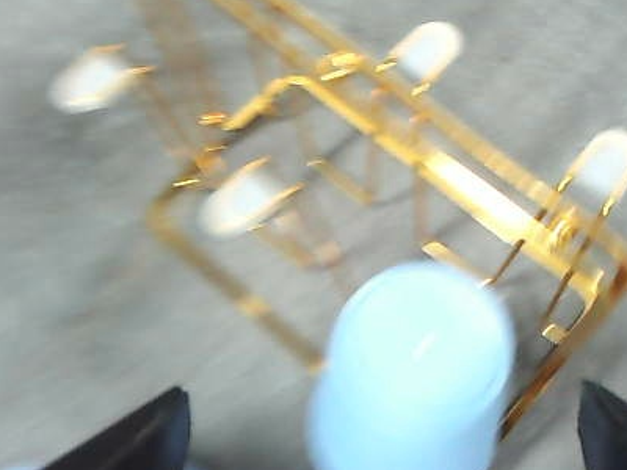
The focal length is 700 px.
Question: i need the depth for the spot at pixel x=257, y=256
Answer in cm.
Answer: Approx. 39.6 centimeters

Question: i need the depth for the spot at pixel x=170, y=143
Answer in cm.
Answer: Approx. 42.9 centimeters

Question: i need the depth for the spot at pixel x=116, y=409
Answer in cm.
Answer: Approx. 37.4 centimeters

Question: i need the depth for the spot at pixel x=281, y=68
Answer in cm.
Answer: Approx. 44.1 centimeters

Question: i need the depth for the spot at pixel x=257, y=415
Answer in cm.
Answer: Approx. 36.3 centimeters

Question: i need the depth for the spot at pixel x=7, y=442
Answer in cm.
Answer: Approx. 37.6 centimeters

